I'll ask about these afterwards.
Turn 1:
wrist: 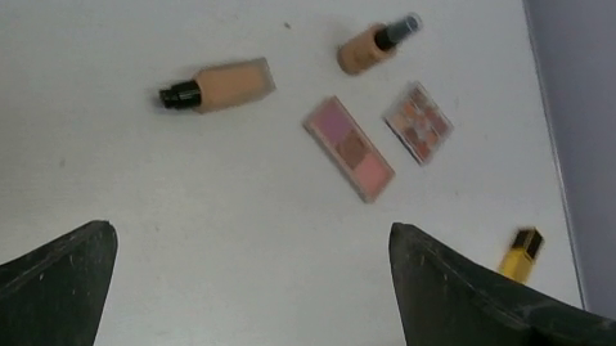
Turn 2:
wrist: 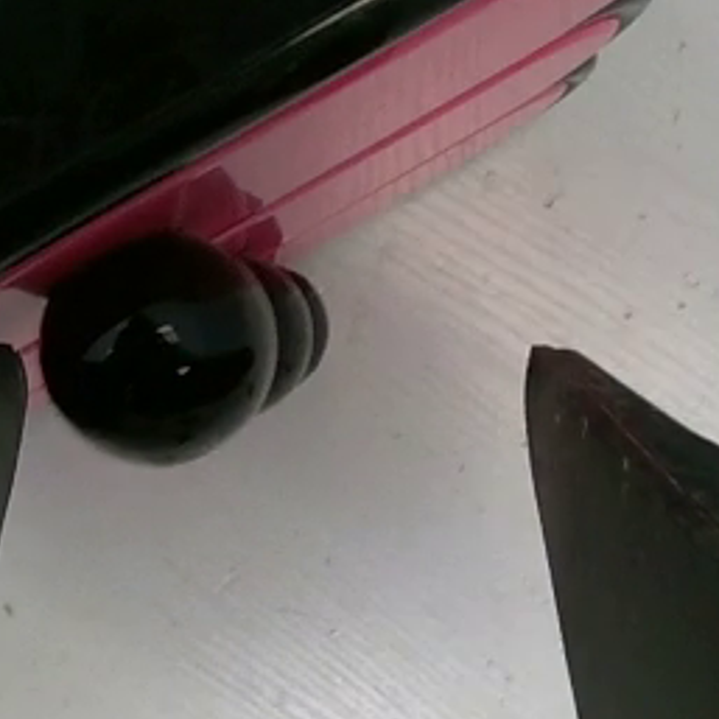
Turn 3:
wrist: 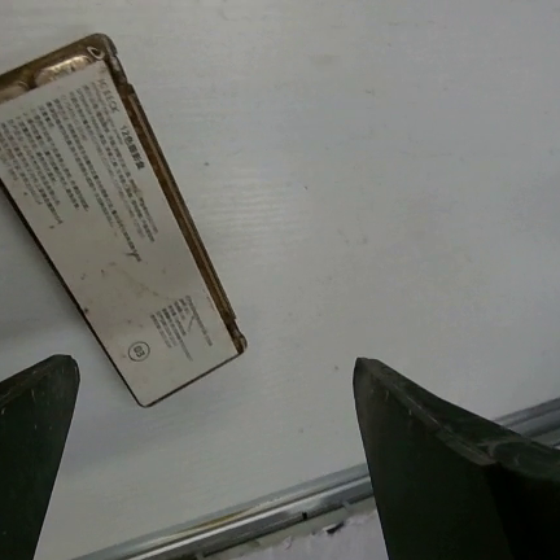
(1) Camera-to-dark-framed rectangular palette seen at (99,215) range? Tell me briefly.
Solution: About 174 millimeters.
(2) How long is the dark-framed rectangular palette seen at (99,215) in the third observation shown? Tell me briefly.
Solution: Maybe 129 millimeters.
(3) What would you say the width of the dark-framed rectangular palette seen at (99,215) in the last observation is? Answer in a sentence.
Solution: My estimate is 52 millimeters.
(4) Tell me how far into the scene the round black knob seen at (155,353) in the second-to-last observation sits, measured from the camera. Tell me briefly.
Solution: 136 millimeters or so.
